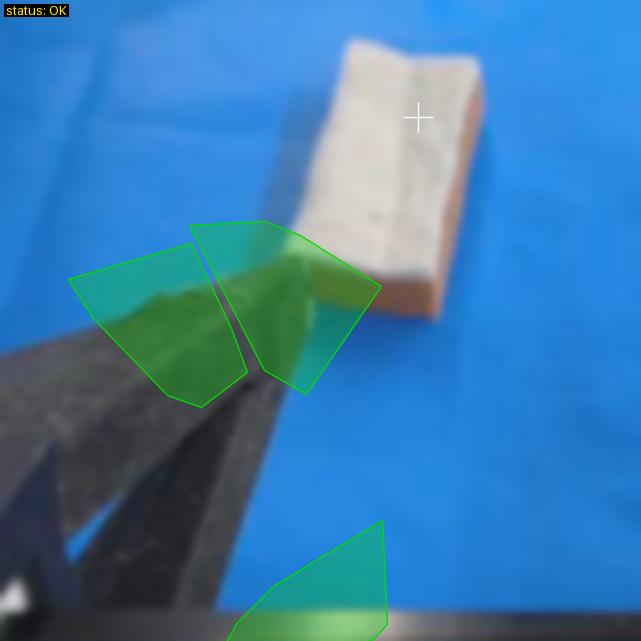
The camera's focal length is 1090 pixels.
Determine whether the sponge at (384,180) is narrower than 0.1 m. yes
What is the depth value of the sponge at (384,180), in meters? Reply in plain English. The estimated depth of the sponge at (384,180) from the camera is 0.380 m.
